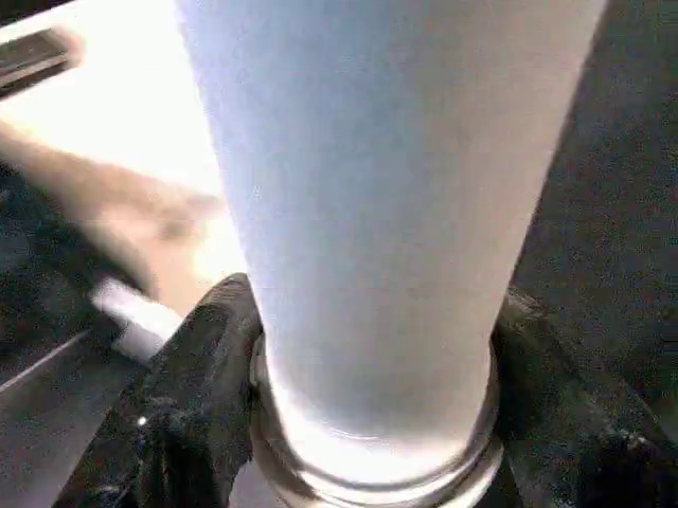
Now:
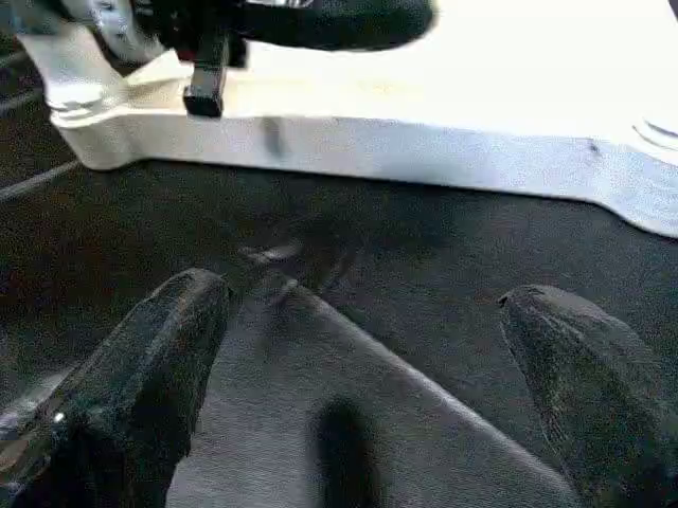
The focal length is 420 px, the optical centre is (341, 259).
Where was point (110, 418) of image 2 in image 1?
on the gripper
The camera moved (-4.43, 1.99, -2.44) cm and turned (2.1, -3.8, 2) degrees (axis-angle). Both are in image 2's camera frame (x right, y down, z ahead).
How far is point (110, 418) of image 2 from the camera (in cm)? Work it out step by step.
Match in image 1: it moves with the camera, so can't triangulate
Depth ≈ 5.6 cm
